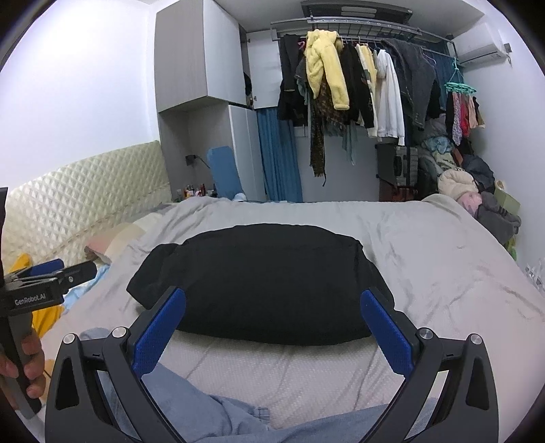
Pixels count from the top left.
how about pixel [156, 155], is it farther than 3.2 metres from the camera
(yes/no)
no

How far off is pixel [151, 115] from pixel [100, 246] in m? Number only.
1.11

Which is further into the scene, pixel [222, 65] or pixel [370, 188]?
pixel [370, 188]

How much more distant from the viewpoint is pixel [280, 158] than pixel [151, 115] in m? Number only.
1.05

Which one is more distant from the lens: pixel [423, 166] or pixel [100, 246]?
pixel [423, 166]

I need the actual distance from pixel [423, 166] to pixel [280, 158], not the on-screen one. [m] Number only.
1.57

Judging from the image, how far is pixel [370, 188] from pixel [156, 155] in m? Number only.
2.33

